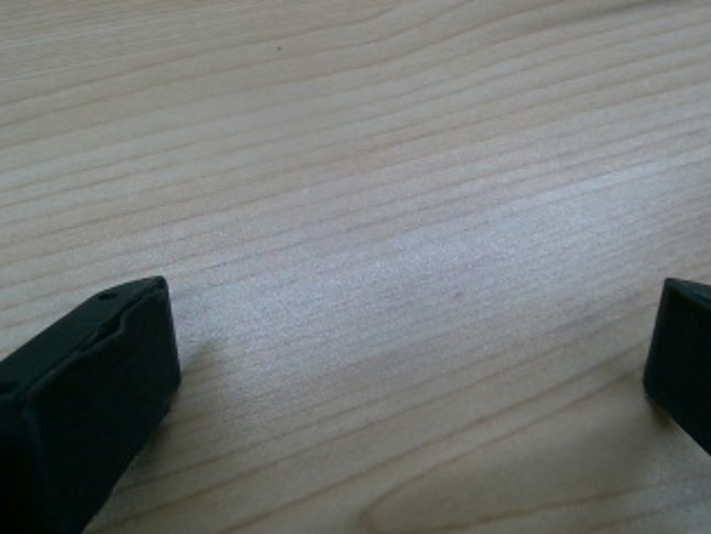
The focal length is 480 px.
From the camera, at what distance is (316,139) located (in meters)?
0.12

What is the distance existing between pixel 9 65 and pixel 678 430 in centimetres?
19.0

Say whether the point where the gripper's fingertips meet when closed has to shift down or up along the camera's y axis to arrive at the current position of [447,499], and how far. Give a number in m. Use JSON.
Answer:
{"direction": "down", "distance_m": 0.035}

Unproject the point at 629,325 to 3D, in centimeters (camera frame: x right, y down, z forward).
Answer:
(5.9, 1.3, 10.2)

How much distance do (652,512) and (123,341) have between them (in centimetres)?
9.6

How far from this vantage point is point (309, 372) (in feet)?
0.32

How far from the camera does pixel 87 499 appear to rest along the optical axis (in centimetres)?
6.4

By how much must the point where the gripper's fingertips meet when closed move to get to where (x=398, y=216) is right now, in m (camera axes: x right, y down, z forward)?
(-0.001, -0.019, 0.001)

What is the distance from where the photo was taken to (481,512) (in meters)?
0.09

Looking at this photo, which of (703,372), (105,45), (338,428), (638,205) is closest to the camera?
(703,372)

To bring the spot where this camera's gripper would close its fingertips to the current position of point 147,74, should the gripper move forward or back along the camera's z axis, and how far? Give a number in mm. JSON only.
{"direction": "forward", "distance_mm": 22}

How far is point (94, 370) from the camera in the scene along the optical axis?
6.5cm

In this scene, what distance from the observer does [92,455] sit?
6.5cm

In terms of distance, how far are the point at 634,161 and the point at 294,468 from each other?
109 mm

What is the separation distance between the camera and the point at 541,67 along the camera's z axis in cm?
13.5

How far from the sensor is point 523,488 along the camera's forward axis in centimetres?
8.9

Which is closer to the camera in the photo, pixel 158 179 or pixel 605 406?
pixel 605 406

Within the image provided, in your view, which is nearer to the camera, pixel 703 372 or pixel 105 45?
pixel 703 372

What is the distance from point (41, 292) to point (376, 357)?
0.08 m

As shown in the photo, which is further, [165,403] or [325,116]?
[325,116]

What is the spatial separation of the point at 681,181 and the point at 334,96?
91 mm

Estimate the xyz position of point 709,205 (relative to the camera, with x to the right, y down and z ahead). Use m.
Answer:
(0.086, -0.015, 0.115)

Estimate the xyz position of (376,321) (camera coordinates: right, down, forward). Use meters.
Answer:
(0.005, 0.012, 0.103)

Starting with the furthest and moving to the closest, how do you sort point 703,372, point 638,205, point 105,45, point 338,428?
point 105,45, point 638,205, point 338,428, point 703,372

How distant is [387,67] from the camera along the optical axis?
0.14 meters

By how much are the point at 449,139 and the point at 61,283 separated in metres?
0.10

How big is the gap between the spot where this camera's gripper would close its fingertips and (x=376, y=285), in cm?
1.0
